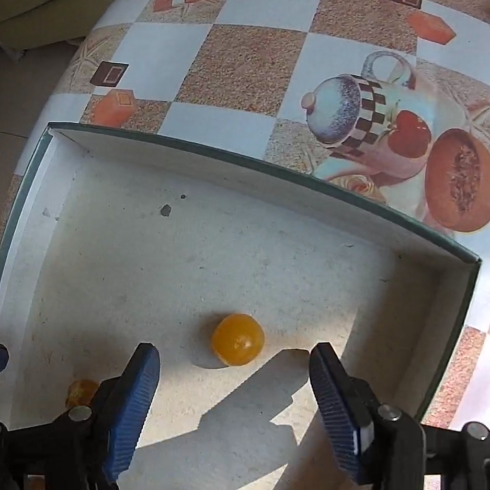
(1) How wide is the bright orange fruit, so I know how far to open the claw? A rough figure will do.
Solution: 0.02 m
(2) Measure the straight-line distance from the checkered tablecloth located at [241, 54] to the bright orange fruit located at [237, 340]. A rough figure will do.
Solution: 0.15 m
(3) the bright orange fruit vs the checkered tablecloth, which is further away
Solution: the checkered tablecloth
